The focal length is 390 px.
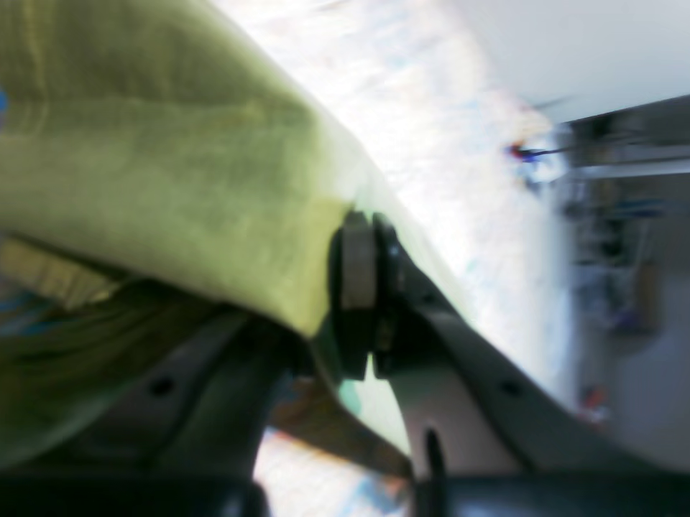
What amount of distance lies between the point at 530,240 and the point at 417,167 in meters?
0.43

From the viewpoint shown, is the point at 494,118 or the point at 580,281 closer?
the point at 494,118

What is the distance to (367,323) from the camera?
9.7 cm

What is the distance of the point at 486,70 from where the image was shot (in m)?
0.61

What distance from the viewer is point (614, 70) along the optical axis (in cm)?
59.1

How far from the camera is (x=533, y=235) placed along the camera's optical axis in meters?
0.78

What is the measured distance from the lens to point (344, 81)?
0.35 meters

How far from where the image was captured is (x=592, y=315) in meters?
1.23

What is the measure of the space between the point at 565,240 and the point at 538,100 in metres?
0.45

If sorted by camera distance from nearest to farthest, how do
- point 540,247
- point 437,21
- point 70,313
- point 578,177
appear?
1. point 70,313
2. point 437,21
3. point 540,247
4. point 578,177

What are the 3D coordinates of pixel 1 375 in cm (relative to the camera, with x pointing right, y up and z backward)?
(-13.7, -4.7, -15.3)

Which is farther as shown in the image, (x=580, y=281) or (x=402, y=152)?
(x=580, y=281)

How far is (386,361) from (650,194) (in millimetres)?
1867

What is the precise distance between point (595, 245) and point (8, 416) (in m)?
1.32

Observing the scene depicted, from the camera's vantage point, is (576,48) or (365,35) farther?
(576,48)

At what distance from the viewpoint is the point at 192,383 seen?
0.06 meters

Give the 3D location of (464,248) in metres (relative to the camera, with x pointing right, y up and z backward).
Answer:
(0.163, 0.013, -0.534)

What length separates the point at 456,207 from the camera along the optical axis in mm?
519

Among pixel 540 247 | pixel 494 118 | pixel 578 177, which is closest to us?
pixel 494 118

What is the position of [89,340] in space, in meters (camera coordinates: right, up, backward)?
(-0.111, -0.036, -0.169)

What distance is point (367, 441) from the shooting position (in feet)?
1.12

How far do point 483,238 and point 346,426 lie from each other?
0.37 m

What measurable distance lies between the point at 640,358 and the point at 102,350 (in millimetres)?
1847
